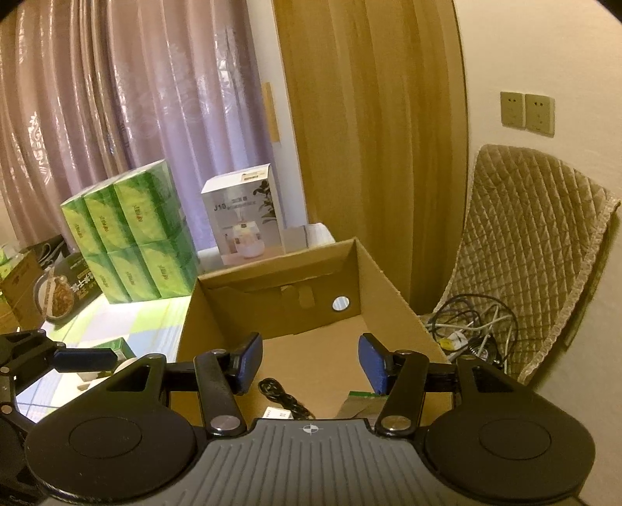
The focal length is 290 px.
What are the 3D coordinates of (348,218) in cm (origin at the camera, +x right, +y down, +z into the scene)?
(10.6, -13.9, 74.4)

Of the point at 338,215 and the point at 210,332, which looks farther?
the point at 338,215

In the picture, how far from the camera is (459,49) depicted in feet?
1.752

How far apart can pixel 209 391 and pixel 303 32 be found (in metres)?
0.691

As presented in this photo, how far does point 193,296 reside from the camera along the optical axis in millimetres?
320

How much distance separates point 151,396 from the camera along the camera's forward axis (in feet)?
0.206

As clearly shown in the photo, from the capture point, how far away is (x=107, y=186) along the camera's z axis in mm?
414

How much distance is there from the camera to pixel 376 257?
0.825m

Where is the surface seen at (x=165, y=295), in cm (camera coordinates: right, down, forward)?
(-29.4, 4.7, 55.2)

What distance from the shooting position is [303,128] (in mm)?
604

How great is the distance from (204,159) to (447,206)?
1133 millimetres

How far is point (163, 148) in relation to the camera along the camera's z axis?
49.03 inches

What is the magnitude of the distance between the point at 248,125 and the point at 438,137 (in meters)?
0.941

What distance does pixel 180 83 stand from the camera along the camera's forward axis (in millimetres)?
1094

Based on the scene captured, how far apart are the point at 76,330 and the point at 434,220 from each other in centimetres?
98.3

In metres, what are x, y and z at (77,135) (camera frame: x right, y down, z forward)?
(-1.192, -0.710, 1.038)

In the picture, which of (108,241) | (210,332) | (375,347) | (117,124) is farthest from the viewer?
(117,124)

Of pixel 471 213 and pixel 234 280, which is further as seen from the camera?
pixel 471 213

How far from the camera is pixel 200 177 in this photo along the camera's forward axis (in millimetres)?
1360

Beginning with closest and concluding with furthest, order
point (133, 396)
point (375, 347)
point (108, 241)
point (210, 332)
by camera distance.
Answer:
point (133, 396)
point (375, 347)
point (210, 332)
point (108, 241)

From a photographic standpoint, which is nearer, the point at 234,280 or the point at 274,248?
the point at 234,280

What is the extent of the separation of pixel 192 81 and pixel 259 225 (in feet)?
3.575

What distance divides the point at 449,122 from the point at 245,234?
60.7cm
